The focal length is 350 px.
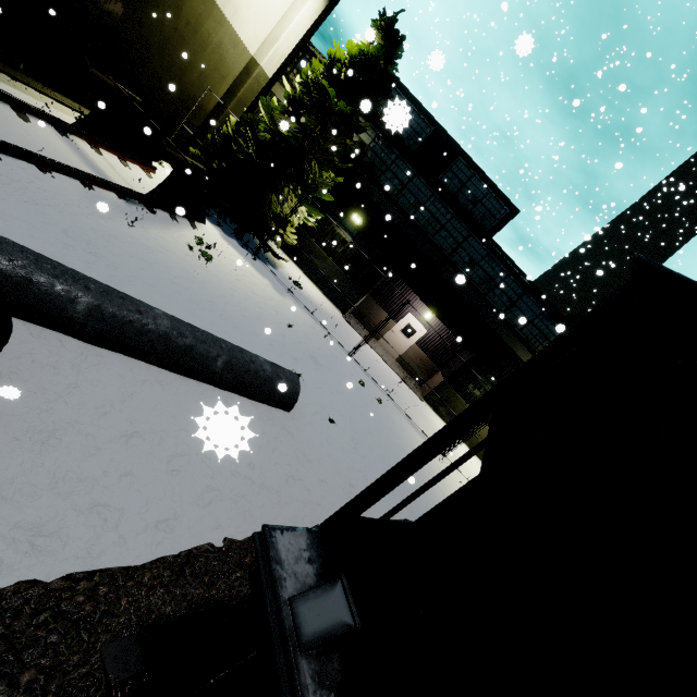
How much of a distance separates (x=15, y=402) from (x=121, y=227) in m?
5.20

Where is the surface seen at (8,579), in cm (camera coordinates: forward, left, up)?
(246, 240, -163)

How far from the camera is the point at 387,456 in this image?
30.5 ft

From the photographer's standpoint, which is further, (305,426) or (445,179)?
(445,179)

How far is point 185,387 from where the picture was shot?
527cm

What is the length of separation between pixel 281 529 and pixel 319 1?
18024 mm

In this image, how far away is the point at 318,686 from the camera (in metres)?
1.89

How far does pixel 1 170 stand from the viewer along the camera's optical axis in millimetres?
5445

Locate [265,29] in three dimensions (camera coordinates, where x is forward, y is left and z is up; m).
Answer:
(13.05, 3.12, 11.93)

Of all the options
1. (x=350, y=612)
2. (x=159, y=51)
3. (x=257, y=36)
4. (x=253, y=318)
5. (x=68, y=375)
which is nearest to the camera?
(x=350, y=612)

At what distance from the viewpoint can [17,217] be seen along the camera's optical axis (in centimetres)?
513

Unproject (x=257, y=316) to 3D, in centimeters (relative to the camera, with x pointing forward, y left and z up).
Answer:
(939, 245, 87)

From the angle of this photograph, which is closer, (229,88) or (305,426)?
(305,426)

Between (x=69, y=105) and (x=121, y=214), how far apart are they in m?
5.29

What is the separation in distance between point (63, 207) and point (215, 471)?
216 inches

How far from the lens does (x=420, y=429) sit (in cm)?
1352

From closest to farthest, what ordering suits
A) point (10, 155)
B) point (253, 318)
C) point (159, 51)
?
1. point (10, 155)
2. point (253, 318)
3. point (159, 51)

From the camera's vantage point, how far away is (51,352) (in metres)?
3.97

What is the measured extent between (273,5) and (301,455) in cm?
1569

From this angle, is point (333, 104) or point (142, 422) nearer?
point (142, 422)

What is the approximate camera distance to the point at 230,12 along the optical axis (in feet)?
37.9

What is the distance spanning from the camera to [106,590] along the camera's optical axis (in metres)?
2.80

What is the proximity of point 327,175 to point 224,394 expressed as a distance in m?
11.6
